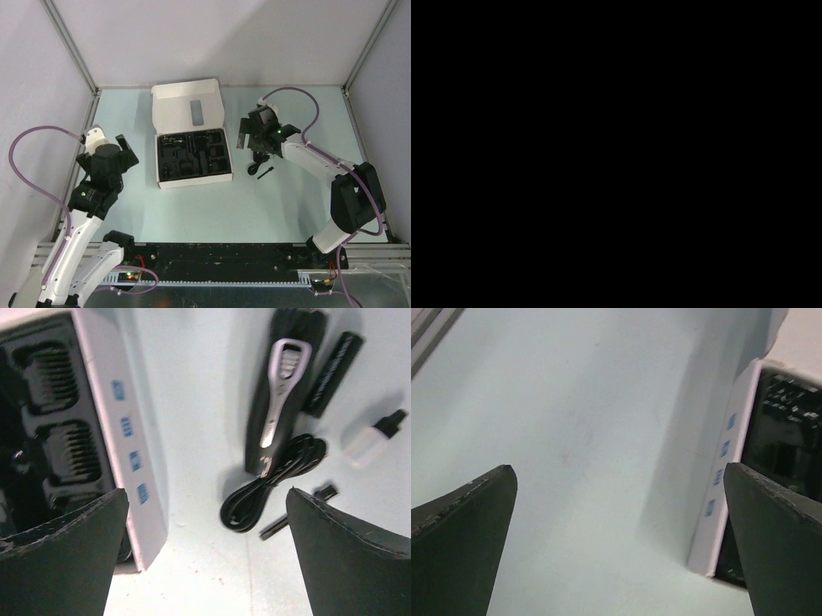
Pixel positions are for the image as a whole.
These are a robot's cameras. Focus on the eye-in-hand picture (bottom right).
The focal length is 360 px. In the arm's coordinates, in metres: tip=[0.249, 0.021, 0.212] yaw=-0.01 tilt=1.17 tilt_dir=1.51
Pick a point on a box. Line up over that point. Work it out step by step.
Box: pixel (731, 452)
Spot straight below the gripper: (597, 510)
Gap right in the image ≈ 0.117 m
Gap up in the image ≈ 0.047 m
Image right, in the arm's axes = (cos(yaw), sin(yaw)) = (cos(-0.01), sin(-0.01)) = (1.000, -0.010)
Image up, in the arm's axes = (-sin(yaw), cos(yaw)) = (0.010, 1.000)
Move = gap right × image right + gap up × image up = 0.117 × (1.000, -0.010) + 0.047 × (0.010, 1.000) = (0.117, 0.046) m
Target = tip + move = (0.249, 0.021) + (0.117, 0.046) = (0.366, 0.067) m
Length of the move = √(0.117² + 0.046²) = 0.126 m
Lined up before the move (within 0.02 m)? 0.126 ≥ 0.02, so no
